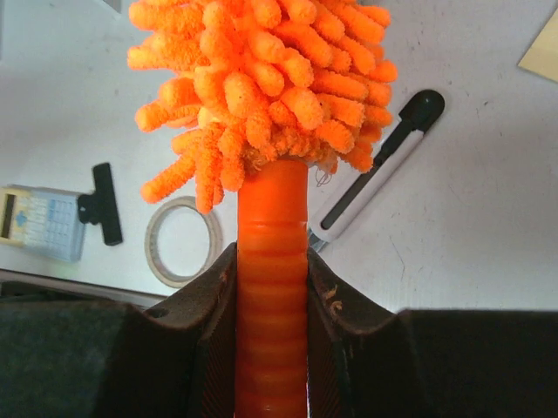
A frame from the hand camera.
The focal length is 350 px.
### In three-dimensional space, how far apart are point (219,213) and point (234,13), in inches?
10.3 inches

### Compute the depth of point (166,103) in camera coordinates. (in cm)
10.0 centimetres

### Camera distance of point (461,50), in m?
0.278 metres

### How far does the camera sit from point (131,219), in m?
0.398 metres

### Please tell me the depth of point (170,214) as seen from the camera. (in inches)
14.8 inches

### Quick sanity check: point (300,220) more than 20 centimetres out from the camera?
no

